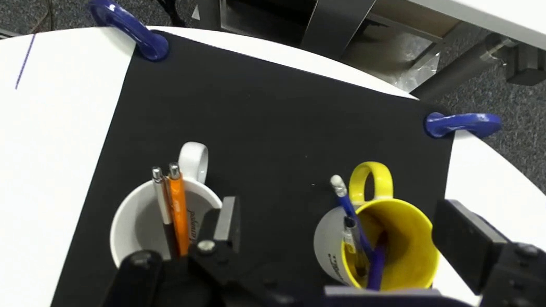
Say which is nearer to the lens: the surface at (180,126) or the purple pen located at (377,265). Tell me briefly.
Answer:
The purple pen located at (377,265) is in front.
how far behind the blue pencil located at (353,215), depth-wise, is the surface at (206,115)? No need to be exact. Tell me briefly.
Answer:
The surface at (206,115) sits 0.12 meters further back.
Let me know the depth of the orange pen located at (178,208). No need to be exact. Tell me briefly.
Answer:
Depth: 0.27 meters.
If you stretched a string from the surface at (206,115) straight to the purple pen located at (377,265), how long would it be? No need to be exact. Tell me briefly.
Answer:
Roughly 0.23 meters in a straight line.
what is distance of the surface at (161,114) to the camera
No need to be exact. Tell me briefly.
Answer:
Around 0.38 meters.
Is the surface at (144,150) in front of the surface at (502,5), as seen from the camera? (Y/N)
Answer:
Y
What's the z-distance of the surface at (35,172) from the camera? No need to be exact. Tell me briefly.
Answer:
I'd estimate 0.35 meters.
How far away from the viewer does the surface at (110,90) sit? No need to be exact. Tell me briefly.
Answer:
It's about 0.38 meters away.
